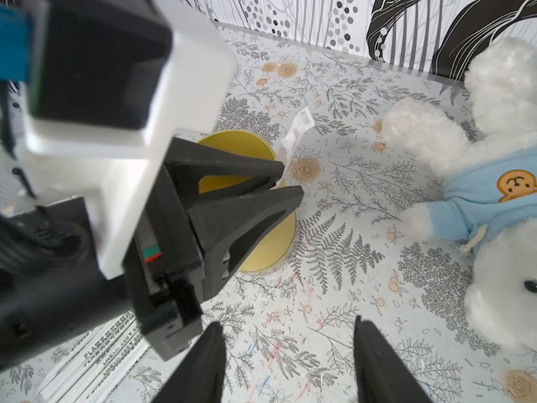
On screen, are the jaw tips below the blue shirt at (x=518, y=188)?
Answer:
Yes.
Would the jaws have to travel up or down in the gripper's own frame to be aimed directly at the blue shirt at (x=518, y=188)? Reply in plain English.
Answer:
It's down in the gripper's frame.
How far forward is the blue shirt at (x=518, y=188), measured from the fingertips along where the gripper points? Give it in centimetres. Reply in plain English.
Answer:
Approximately 17.7 cm.
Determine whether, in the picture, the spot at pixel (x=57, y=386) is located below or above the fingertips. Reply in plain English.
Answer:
In the picture, the spot at pixel (x=57, y=386) is below the fingertips.
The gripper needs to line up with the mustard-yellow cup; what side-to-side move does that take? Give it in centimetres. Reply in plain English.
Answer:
About 4.5 cm to the left, I think.
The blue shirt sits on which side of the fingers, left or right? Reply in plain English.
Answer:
Right.
